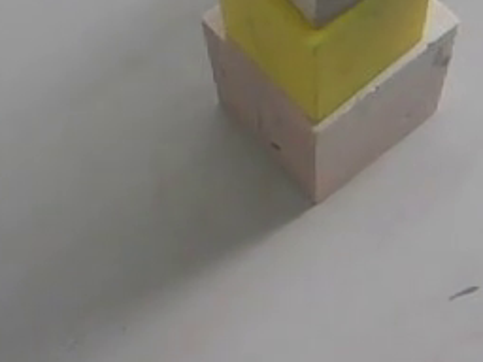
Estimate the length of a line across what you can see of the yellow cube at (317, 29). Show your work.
Physical size ≈ 8.0 cm
Opposite edges: (224, 24), (420, 35)
Apparent size = √((420 − 224)² + (35 − 24)²) = 196 px
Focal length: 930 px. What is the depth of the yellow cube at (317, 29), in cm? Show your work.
Depth = focal length × physical size ÷ apparent size = 930 × 8.0 ÷ 196 = 38.0 cm
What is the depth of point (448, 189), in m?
0.453
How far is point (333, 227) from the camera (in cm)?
45.3
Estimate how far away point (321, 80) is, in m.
0.355
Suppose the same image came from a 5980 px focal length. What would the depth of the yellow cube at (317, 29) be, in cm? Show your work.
Depth = focal length × physical size ÷ apparent size = 5980 × 8.0 ÷ 196 = 244.1 cm
